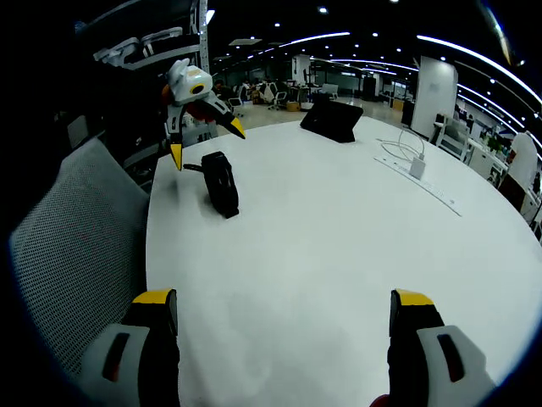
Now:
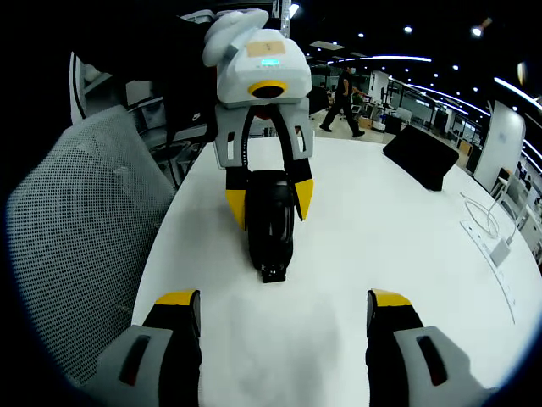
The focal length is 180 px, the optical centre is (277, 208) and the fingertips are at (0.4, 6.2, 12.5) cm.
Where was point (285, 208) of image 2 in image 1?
[225, 168]
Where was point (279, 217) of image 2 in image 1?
[223, 172]
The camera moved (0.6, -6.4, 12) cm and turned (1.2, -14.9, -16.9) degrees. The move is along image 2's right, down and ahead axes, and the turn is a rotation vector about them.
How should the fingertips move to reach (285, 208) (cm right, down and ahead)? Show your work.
In image 1: (225, 168)
Lens distortion: too large to triangulate
Depth by eye ≈ 15.6 cm
Right of the camera = (x - centre x) × depth / focal length = (285 - 277) × 15.6 / 180 = 0.7 cm
Down from the camera = (y - centre y) × depth / focal length = (208 - 208) × 15.6 / 180 = 0.0 cm
From the fingertips = (right, down, depth) - fingertips = (0.7, 0.0, 15.6) - (0.4, 6.2, 12.5) = (0.3, -6.2, 3.1) cm
Between the fingers? no
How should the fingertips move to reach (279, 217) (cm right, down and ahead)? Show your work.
In image 1: (223, 172)
Lens distortion: small
Corrected for the turn = (223, 172) rotated by (-1.2, 14.9, 16.9) degrees = (282, 170)
Parallax in y = 170 - 217 = -47 px
Pixels from centre = 170 - 208 = -38 px
Depth = (focal length × move down - pixels from centre × move ahead) / parallax = (180 × (-6.4) - (-38) × 12) / (-47) = (-1152 - (-456)) / (-47) = -696 / (-47) = 14.8 cm
Right of the camera = (x - centre x) × depth / focal length = (279 - 277) × 14.8 / 180 = 0.2 cm
Down from the camera = (y - centre y) × depth / focal length = (217 - 208) × 14.8 / 180 = 0.7 cm
From the fingertips = (right, down, depth) - fingertips = (0.2, 0.7, 14.8) - (0.4, 6.2, 12.5) = (-0.2, -5.5, 2.3) cm
Between the fingers? no
